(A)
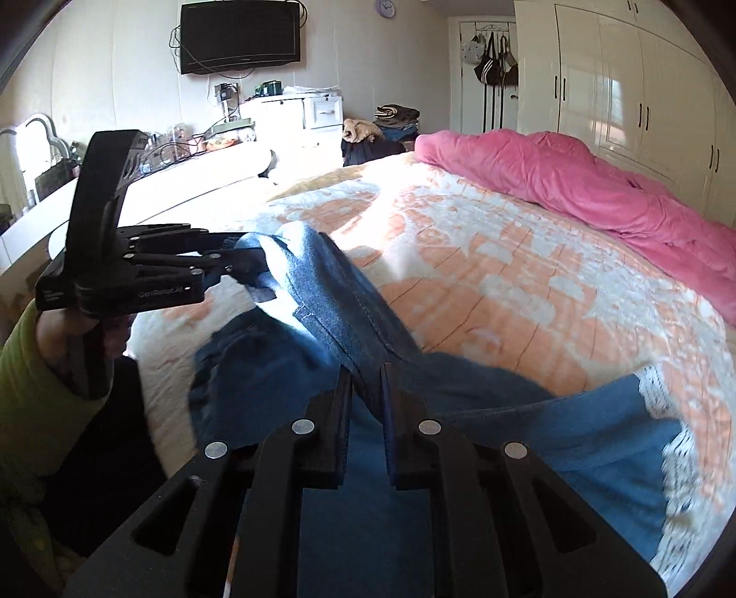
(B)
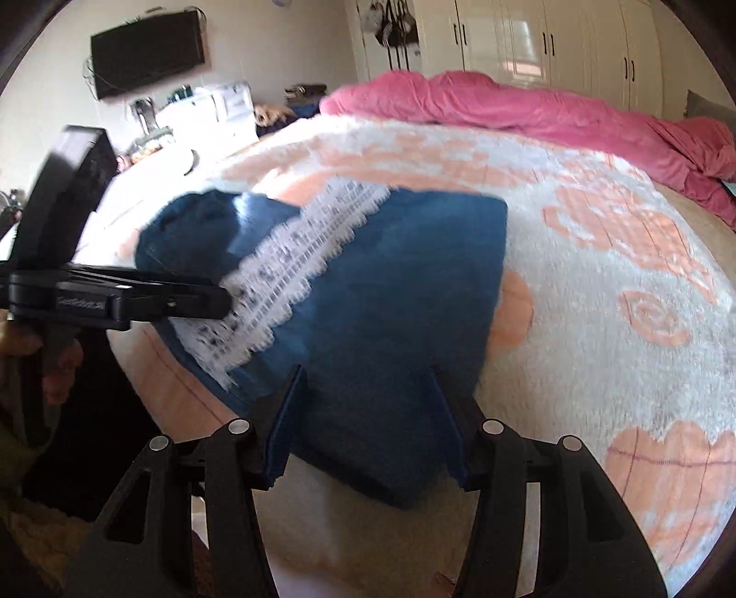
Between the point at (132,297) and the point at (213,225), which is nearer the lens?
It's the point at (132,297).

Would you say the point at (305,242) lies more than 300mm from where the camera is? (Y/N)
N

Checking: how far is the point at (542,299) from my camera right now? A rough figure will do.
About 158mm.

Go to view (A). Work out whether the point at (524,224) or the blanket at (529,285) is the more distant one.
The farther one is the point at (524,224).

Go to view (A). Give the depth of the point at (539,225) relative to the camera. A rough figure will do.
It's about 495mm away.

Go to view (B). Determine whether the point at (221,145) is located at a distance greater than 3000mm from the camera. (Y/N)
N

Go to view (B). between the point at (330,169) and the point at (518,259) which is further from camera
The point at (330,169) is farther.

